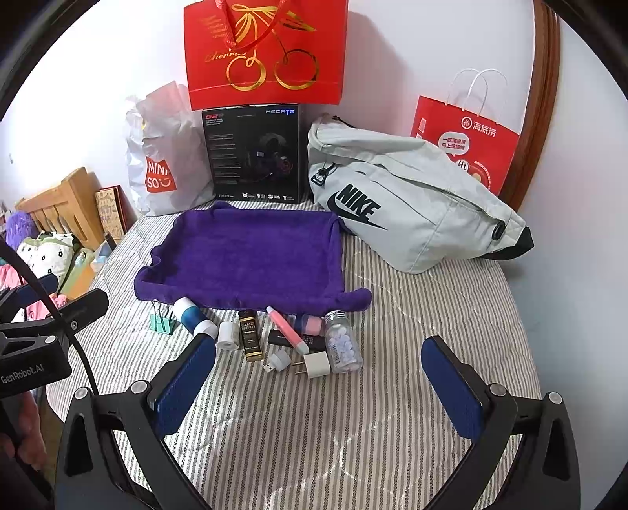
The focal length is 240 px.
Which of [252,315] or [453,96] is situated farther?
[453,96]

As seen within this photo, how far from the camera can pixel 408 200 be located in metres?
0.34

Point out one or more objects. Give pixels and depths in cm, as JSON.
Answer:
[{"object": "pink tube", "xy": [285, 330], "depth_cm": 30.3}, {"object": "blue-and-white bottle", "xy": [194, 316], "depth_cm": 29.8}, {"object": "white charger plug", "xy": [316, 364], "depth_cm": 27.3}, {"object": "green binder clip", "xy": [161, 323], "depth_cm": 30.3}, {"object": "gold label", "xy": [249, 336], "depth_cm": 30.9}, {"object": "small white roll", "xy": [229, 334], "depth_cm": 29.1}]

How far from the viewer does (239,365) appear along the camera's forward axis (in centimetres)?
28.8

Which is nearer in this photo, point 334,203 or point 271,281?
point 271,281

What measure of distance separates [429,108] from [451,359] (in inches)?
18.24

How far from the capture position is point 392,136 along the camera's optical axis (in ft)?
1.16

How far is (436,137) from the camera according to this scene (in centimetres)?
37.4

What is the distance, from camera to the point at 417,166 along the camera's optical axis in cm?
34.2

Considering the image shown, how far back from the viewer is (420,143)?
334 mm

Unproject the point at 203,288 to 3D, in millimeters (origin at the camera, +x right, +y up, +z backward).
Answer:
(-190, -36, -365)

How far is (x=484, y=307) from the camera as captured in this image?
0.36 m

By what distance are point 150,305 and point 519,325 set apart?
0.68m

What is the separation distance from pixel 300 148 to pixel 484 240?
0.38m

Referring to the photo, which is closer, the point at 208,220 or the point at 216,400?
the point at 216,400

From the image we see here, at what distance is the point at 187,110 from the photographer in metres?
0.39

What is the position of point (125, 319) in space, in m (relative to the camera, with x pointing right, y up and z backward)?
(-0.339, -0.091, -0.314)

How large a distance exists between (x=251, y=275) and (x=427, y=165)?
33.7cm
